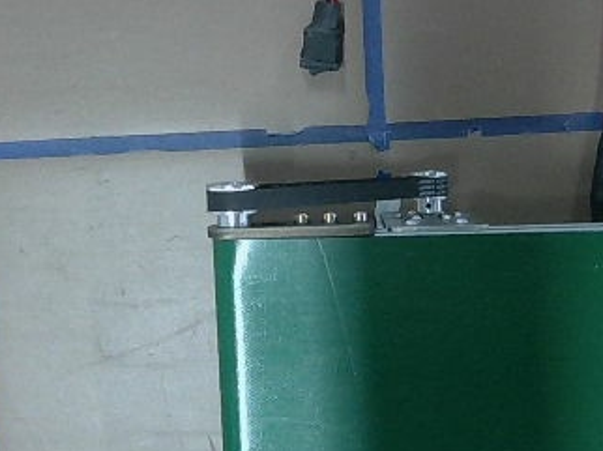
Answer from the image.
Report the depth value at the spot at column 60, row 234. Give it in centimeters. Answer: 49.8 cm
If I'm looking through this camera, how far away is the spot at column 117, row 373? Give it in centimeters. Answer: 50.9 cm
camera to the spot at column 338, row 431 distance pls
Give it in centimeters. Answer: 43.2 cm
